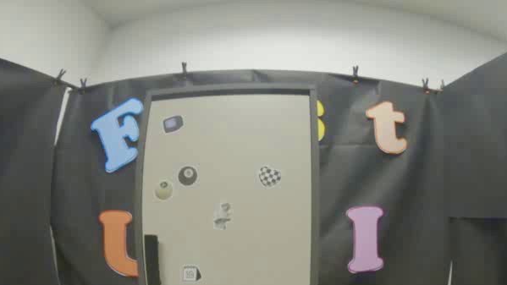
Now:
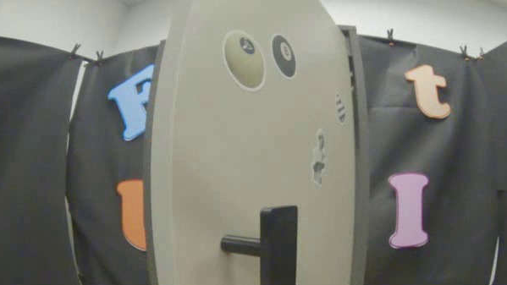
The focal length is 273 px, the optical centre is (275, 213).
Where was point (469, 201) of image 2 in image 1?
[420, 228]
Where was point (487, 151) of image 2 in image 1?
[441, 182]
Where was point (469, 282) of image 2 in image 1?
out of view
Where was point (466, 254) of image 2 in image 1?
[419, 274]
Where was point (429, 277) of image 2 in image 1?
out of view
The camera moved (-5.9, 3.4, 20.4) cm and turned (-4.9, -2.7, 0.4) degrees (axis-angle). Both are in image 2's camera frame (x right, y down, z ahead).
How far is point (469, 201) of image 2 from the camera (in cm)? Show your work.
Same point in image 1: (420, 228)
Lens distortion: too large to triangulate
Depth by eye ≈ 89.0 cm
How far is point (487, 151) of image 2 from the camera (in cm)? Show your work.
Same point in image 1: (441, 182)
Lens distortion: too large to triangulate
Depth by eye ≈ 86.1 cm
